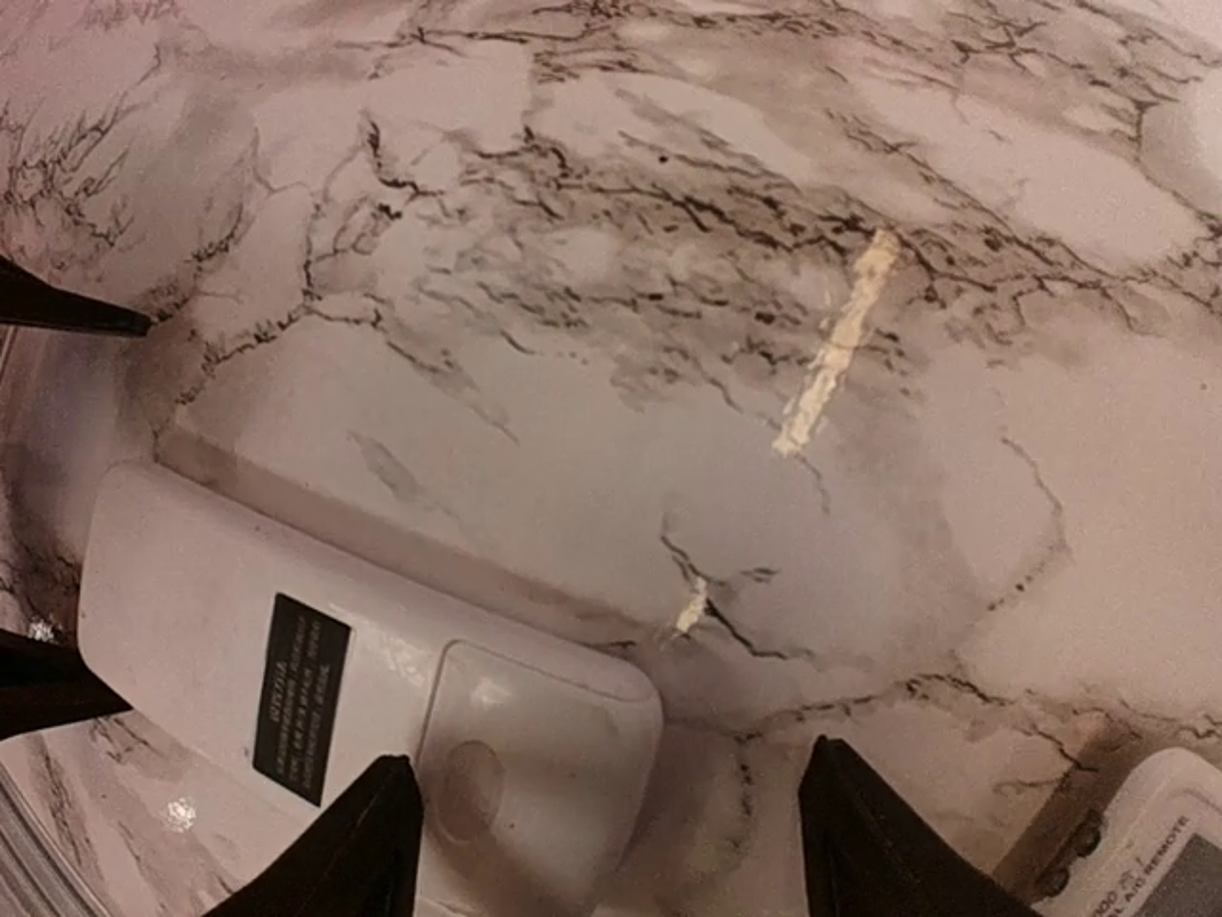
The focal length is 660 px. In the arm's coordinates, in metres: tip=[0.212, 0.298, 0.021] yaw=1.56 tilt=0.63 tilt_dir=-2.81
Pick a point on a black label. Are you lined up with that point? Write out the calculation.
Black label: pixel (308, 640)
Spot straight below the gripper: (611, 784)
Offset right in the image ≈ -0.051 m
Offset up in the image ≈ 0.020 m
Image right, in the arm's axes = (cos(yaw), sin(yaw)) = (cos(1.56), sin(1.56)) = (0.011, 1.000)
Image up, in the arm's axes = (-sin(yaw), cos(yaw)) = (-1.000, 0.011)
Move = offset right · image right + offset up · image up = -0.051 · (0.011, 1.000) + 0.020 · (-1.000, 0.011) = (-0.021, -0.051) m
New position = tip + move = (0.212, 0.298) + (-0.021, -0.051) = (0.191, 0.247) m
Distance to move = √((-0.021)² + (-0.051)²) = 0.055 m
Lined up (within 0.02 m)? 0.055 ≥ 0.02, so no
